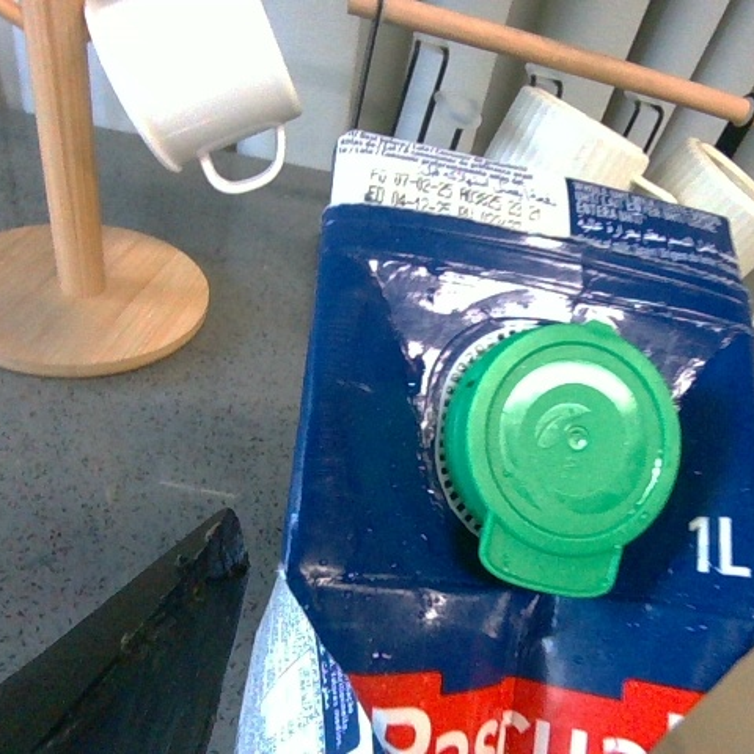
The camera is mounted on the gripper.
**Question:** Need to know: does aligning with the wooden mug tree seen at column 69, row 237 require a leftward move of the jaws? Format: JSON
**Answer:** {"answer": true}

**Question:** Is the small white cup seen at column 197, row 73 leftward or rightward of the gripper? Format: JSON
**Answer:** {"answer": "left"}

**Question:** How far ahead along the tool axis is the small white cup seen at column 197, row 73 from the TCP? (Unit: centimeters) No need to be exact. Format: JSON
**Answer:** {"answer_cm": 20}

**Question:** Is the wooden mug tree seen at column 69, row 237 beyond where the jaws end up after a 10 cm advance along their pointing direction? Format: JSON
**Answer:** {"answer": true}

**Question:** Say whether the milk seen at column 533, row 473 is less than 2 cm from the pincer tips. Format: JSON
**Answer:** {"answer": false}

